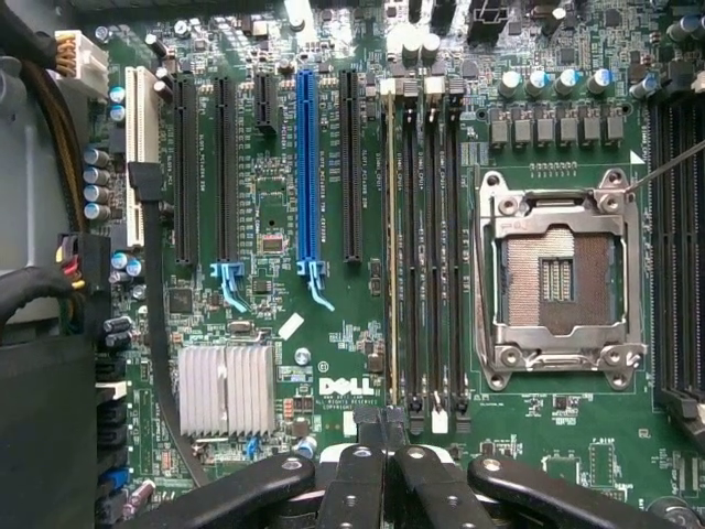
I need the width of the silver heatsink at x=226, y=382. I'd say 4.5 centimeters.
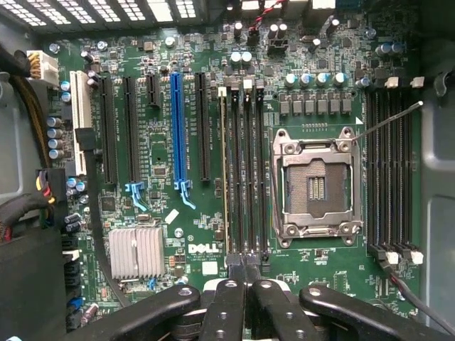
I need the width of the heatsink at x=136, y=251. I'd say 4.5 centimeters.
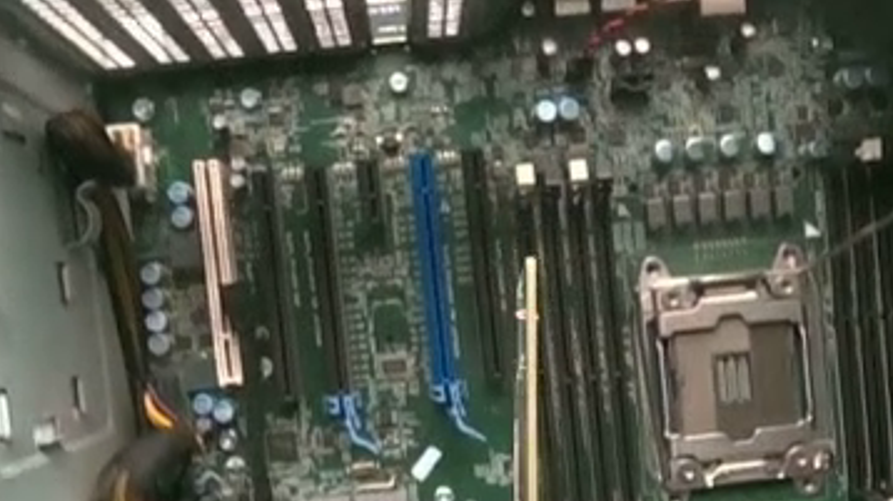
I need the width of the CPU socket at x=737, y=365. I'd say 7.1 centimeters.
